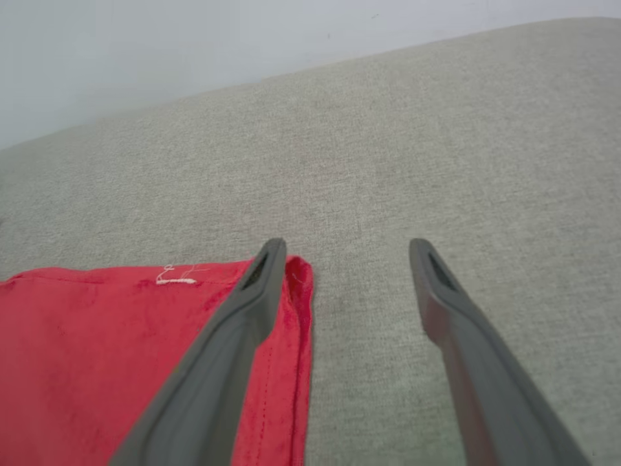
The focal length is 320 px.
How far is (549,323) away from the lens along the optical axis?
0.127 m

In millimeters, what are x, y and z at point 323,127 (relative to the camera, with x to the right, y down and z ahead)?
(10, -83, 246)

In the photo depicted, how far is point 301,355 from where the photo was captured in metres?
0.146

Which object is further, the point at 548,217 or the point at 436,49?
the point at 436,49

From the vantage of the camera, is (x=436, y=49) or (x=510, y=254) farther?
(x=436, y=49)

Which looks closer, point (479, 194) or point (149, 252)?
point (479, 194)

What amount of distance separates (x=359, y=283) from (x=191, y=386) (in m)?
0.107

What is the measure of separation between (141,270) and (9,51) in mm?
535

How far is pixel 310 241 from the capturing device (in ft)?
0.595

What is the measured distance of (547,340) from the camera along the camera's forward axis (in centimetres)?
12.4

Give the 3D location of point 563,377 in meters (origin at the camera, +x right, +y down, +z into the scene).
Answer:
(0.102, 0.058, 0.116)

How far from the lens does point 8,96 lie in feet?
1.771

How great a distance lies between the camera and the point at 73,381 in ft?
0.551

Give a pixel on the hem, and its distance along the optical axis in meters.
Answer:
(299, 284), 0.164 meters

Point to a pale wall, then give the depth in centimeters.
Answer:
(123, 58), 48.7 centimeters

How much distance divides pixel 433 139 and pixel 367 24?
32.8 centimetres

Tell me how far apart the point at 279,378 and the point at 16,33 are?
2.047 feet

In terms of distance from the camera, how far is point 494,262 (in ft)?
0.484

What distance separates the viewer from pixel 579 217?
0.490ft
